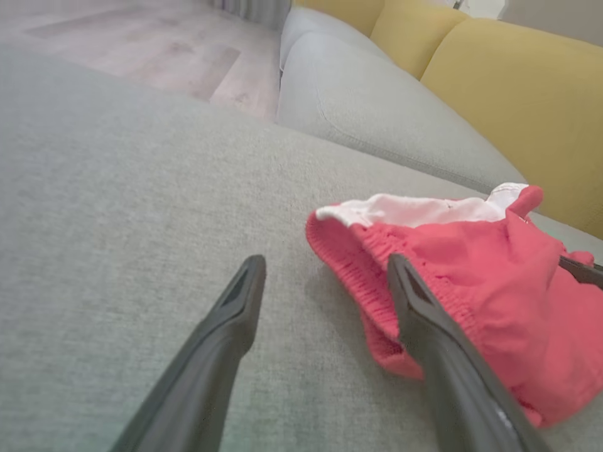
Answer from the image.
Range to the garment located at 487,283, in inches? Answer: About 5.3 inches.
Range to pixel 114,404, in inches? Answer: About 3.9 inches.
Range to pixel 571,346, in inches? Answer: About 5.7 inches.
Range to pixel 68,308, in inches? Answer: About 4.5 inches.
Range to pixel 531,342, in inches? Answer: About 4.4 inches.
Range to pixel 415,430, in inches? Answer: About 4.7 inches.
